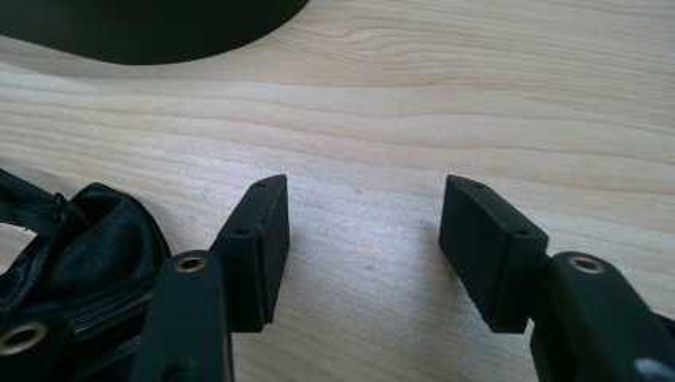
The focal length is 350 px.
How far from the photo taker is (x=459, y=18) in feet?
0.544

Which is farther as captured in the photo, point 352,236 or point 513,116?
point 513,116

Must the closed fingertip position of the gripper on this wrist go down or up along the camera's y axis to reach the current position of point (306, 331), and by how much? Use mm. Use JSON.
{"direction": "down", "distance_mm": 33}

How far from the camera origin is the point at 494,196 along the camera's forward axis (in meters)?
0.082

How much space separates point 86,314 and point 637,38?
0.234 meters

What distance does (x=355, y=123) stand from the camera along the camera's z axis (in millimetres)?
133

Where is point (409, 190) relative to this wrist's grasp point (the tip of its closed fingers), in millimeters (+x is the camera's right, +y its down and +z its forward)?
(16, -7, 7)

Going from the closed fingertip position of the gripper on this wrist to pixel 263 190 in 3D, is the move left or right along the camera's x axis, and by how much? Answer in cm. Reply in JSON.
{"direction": "left", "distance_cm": 2.7}

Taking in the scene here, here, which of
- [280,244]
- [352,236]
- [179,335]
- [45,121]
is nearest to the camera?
[179,335]

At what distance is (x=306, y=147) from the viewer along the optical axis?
12.8 centimetres

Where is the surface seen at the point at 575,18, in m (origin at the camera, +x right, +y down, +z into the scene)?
(0.116, -0.084, 0.167)

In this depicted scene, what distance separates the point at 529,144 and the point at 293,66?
3.93 inches

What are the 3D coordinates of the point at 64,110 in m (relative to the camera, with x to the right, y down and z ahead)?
(-0.108, -0.032, 0.136)

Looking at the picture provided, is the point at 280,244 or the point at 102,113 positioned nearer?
the point at 280,244

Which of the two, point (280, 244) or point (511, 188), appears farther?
point (511, 188)

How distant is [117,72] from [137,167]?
0.054m

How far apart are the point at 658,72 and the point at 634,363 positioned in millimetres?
163

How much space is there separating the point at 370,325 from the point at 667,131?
0.139 metres

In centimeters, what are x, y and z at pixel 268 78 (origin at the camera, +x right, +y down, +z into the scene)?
(-2.9, -4.7, 14.5)

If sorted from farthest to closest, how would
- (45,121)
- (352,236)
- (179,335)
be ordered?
(45,121) > (352,236) > (179,335)

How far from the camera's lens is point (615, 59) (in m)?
0.153

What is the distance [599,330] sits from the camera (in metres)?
0.049

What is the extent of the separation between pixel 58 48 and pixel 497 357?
8.17 inches

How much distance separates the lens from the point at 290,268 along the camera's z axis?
0.106m

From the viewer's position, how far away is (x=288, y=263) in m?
0.107

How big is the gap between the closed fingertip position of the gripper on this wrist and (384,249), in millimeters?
14

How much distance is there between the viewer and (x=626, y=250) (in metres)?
0.110
